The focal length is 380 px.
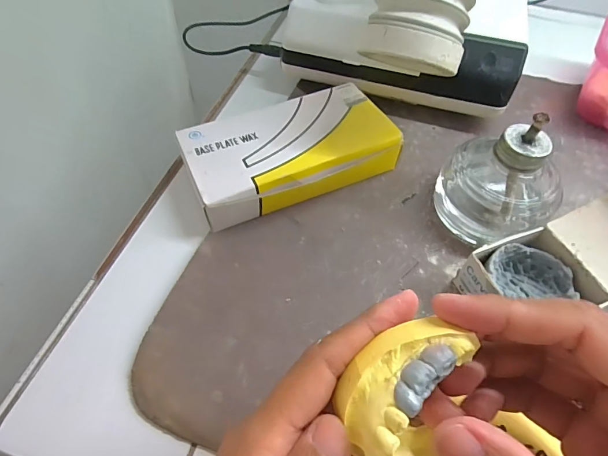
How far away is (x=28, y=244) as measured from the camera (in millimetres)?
431

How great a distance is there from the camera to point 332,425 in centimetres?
13.6

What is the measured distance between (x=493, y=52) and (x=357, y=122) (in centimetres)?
11.8

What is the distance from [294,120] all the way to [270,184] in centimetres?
6.6

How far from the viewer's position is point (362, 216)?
0.28m

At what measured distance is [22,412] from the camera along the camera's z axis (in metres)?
0.20

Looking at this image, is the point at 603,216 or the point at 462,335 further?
the point at 603,216

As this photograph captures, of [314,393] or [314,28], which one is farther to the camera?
[314,28]

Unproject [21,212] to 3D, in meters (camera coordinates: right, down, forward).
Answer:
(-0.309, -0.017, 0.419)

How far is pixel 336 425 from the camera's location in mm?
135

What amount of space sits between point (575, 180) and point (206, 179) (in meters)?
0.28

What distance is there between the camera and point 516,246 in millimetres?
233

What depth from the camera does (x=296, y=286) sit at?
0.25 meters

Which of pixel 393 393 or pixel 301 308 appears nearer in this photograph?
pixel 393 393

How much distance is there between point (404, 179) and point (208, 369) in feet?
0.64

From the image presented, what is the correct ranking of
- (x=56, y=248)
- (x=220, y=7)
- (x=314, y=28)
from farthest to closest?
(x=220, y=7), (x=56, y=248), (x=314, y=28)

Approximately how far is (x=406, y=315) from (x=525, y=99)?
31.2cm

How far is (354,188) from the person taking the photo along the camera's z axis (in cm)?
29.5

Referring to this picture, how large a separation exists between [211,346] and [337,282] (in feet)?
0.28

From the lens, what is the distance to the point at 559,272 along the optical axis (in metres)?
0.23

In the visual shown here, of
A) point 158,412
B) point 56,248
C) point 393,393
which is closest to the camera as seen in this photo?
point 393,393

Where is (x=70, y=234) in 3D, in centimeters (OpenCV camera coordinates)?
(-29.8, 0.8, 49.0)

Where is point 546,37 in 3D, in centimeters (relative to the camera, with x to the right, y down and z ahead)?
(28.8, -22.6, 45.5)
